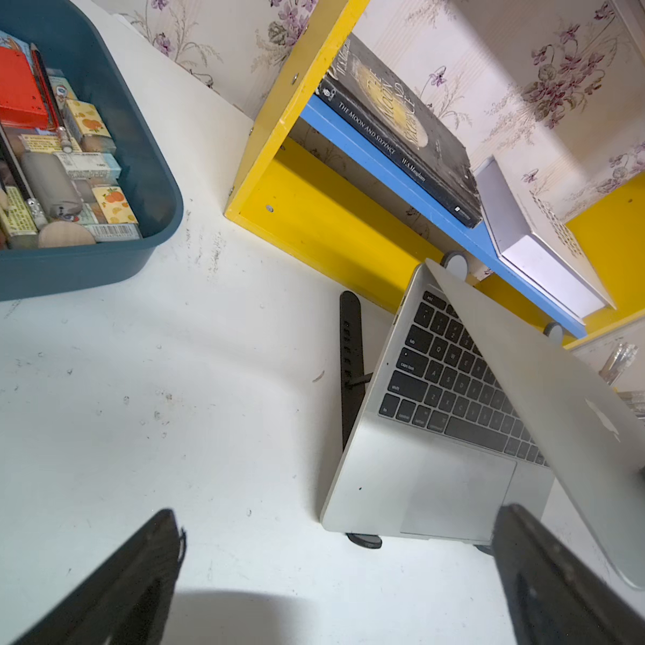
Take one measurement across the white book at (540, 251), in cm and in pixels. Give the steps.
Physical size ≈ 24.6 cm
Edge pixels: (477, 172), (590, 313)
Size in pixels = sqrt((590 - 477)^2 + (313 - 172)^2) = 181 px
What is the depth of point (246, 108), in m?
0.526
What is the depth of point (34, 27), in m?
0.297
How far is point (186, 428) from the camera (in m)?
0.261
